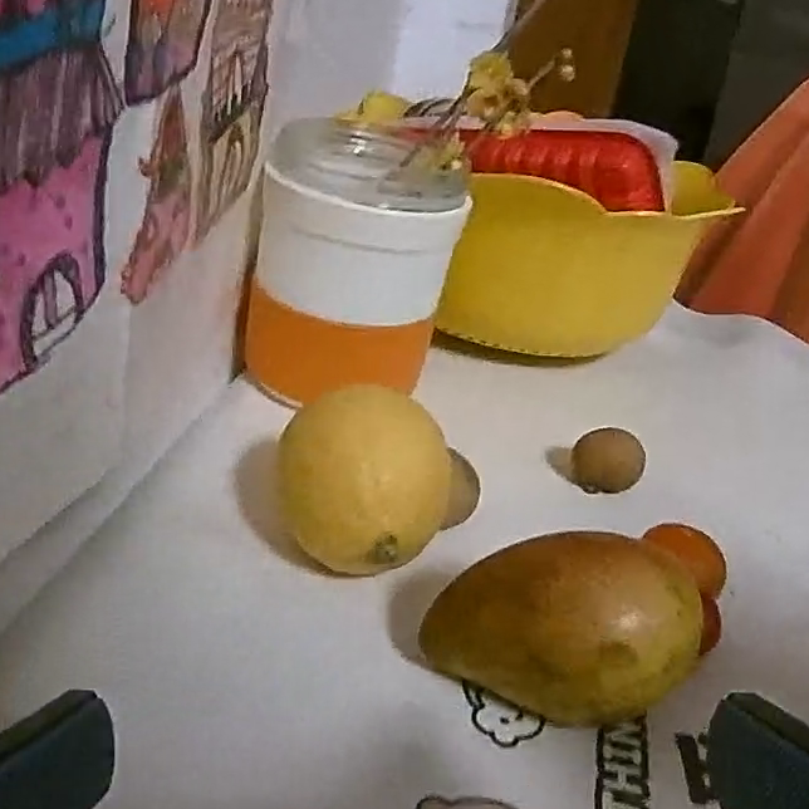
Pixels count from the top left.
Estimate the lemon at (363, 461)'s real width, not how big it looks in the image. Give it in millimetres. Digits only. 51
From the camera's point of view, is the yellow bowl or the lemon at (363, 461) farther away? yellow bowl
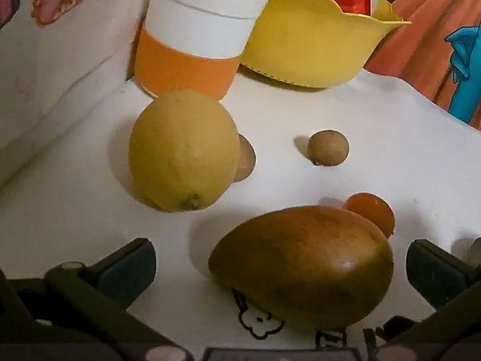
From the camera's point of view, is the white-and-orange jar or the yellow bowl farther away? yellow bowl
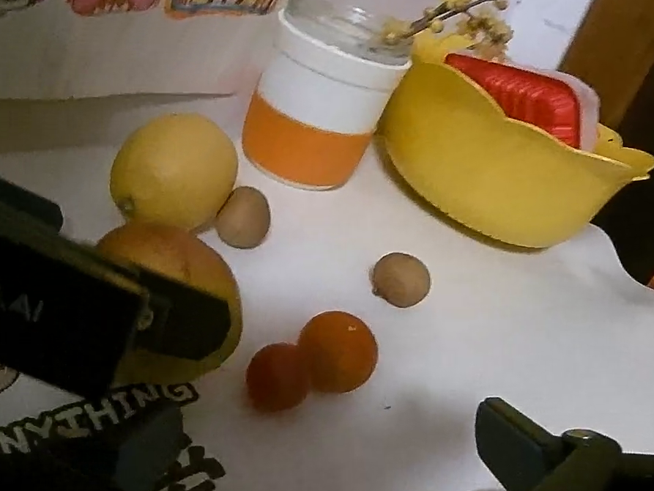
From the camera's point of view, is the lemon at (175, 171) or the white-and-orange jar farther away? white-and-orange jar
